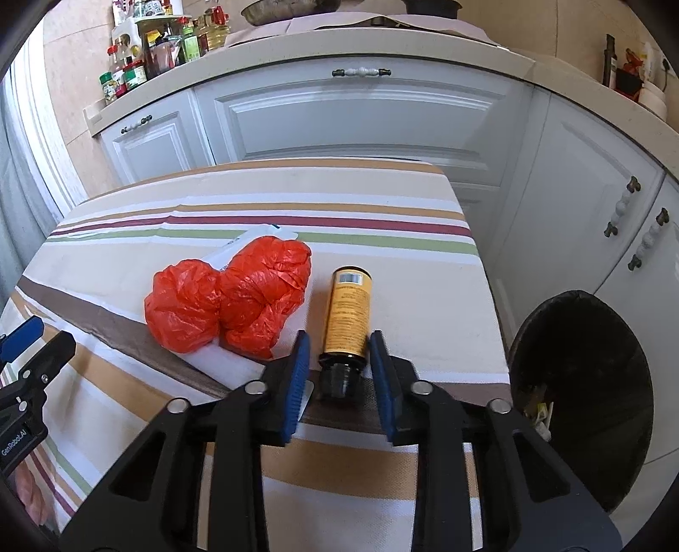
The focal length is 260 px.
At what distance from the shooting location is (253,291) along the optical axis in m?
0.120

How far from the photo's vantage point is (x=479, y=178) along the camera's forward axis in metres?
0.600

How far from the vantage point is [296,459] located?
3.83 inches

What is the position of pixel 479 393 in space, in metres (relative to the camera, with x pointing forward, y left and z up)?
(0.111, -0.071, -0.061)

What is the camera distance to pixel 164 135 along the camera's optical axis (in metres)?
0.503

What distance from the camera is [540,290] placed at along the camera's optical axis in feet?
1.623

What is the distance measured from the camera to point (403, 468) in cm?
9.1

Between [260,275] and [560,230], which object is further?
[560,230]

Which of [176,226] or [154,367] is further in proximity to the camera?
[176,226]

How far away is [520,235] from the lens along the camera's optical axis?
580 mm

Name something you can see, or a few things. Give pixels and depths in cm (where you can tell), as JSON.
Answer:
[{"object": "black-lined trash bin", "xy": [582, 382]}, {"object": "orange label", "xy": [347, 314], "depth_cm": 12.5}, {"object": "crumpled red plastic bag", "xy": [229, 297], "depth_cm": 11.5}, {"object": "white mailer envelope", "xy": [221, 365], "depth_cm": 12.0}, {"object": "striped tablecloth", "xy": [382, 238], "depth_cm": 19.1}]

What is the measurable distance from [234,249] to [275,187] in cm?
11.2

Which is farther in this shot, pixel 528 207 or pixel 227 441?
pixel 528 207

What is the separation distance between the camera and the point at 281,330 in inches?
5.68

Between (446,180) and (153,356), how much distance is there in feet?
0.991

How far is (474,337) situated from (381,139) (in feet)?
1.782

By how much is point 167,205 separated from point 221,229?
0.117 metres

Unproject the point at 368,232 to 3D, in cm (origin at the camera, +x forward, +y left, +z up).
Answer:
(19.6, -2.1, 3.1)
